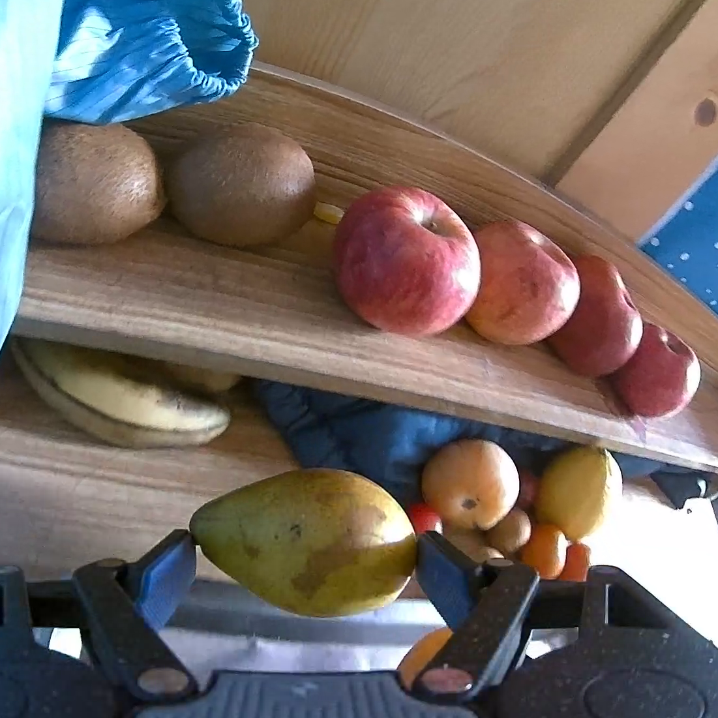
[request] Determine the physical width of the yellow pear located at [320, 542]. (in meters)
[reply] 0.056
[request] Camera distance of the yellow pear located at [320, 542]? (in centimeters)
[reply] 13.0
